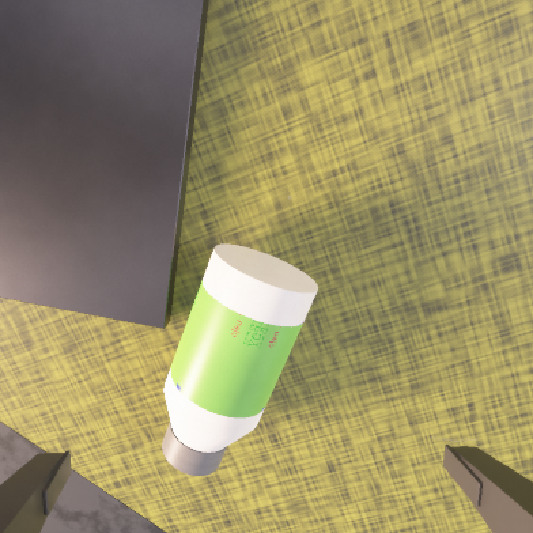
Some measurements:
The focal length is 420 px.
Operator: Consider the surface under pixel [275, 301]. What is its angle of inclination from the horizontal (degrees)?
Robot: 17°.
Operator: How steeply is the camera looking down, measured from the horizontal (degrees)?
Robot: 75°.
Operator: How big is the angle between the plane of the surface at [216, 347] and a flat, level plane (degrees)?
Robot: 19°.
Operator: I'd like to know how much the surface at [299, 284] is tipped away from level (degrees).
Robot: 90°.
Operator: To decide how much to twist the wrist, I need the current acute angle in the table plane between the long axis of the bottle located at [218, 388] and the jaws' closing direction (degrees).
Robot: 70°.
